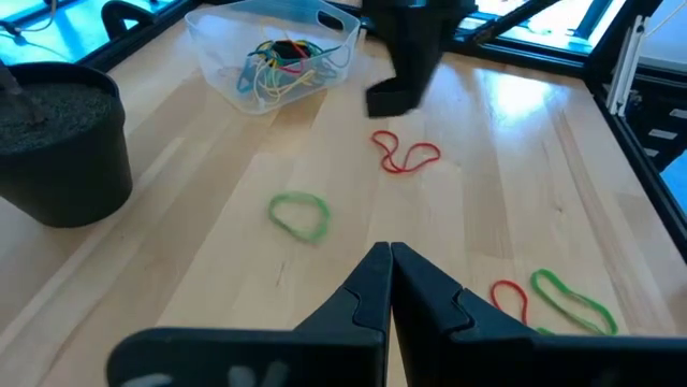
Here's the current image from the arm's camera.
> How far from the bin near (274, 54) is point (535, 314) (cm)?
roughly 43 centimetres
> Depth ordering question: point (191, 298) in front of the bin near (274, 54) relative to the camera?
yes
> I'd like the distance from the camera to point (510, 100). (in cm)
roughly 53 centimetres
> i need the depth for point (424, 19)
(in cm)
roughly 22 centimetres
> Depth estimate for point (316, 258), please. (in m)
roughly 0.31 metres
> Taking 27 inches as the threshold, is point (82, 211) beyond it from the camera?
no
